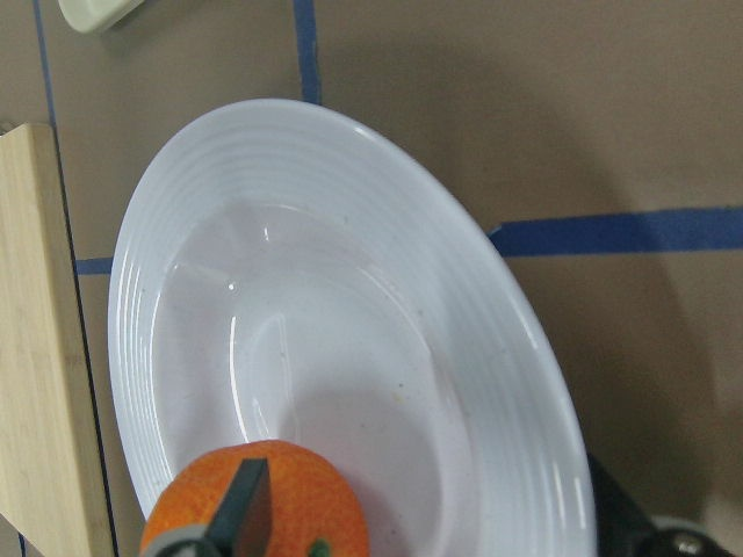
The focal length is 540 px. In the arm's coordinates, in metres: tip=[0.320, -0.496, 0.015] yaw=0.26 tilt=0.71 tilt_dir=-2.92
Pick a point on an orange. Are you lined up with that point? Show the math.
Orange: pixel (316, 510)
Going straight down, the gripper lands at: (434, 460)
Gap right in the picture ≈ -0.027 m
Gap up in the picture ≈ -0.015 m
Picture right, in the arm's axes = (cos(yaw), sin(yaw)) = (cos(0.26), sin(0.26)) = (0.966, 0.257)
Picture up, in the arm's axes = (-sin(yaw), cos(yaw)) = (-0.257, 0.966)
Move = gap right * picture right + gap up * picture up = -0.027 * (0.966, 0.257) + (-0.015) * (-0.257, 0.966) = (-0.022, -0.021) m
New position = tip + move = (0.320, -0.496) + (-0.022, -0.021) = (0.298, -0.517) m
Distance to move = sqrt((-0.022)^2 + (-0.021)^2) = 0.030 m
Lined up (within 0.02 m)? 0.030 >= 0.02, so no
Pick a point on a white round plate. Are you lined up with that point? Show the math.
White round plate: pixel (308, 295)
Going straight down, the gripper lands at: (434, 460)
Gap right in the picture ≈ -0.050 m
Gap up in the picture ≈ 0.049 m
Picture right, in the arm's axes = (cos(yaw), sin(yaw)) = (cos(0.26), sin(0.26)) = (0.966, 0.257)
Picture up, in the arm's axes = (-sin(yaw), cos(yaw)) = (-0.257, 0.966)
Move = gap right * picture right + gap up * picture up = -0.050 * (0.966, 0.257) + 0.049 * (-0.257, 0.966) = (-0.061, 0.034) m
New position = tip + move = (0.320, -0.496) + (-0.061, 0.034) = (0.259, -0.462) m
Distance to move = sqrt((-0.061)^2 + 0.034^2) = 0.070 m
Lined up (within 0.02 m)? 0.070 >= 0.02, so no
